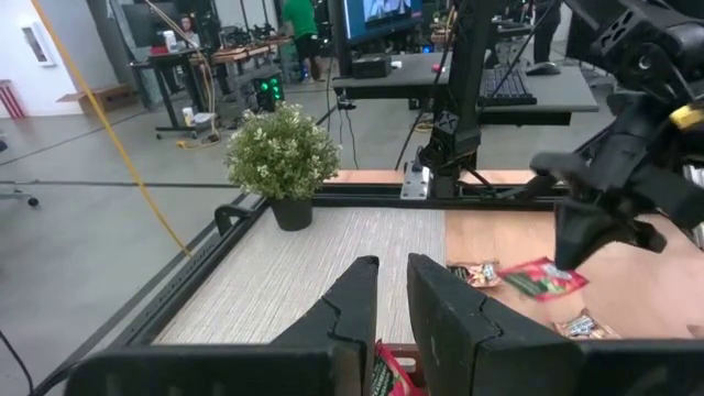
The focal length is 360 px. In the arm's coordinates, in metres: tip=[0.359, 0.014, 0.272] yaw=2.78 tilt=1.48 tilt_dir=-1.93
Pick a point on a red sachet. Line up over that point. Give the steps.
Red sachet: pixel (546, 284)
Spot straight below the gripper: below the image
Offset right in the image ≈ 0.223 m
Offset up in the image ≈ 0.287 m
Image right, in the arm's axes = (cos(yaw), sin(yaw)) = (cos(2.78), sin(2.78)) = (-0.935, 0.354)
Image up, in the arm's axes = (-sin(yaw), cos(yaw)) = (-0.354, -0.935)
Move = offset right * image right + offset up * image up = 0.223 * (-0.935, 0.354) + 0.287 * (-0.354, -0.935) = (-0.310, -0.189) m
New position = tip + move = (0.359, 0.014) + (-0.310, -0.189) = (0.049, -0.175) m
Distance to move = sqrt((-0.310)^2 + (-0.189)^2) = 0.363 m
Already lined up (within 0.02 m)? 0.363 >= 0.02, so no
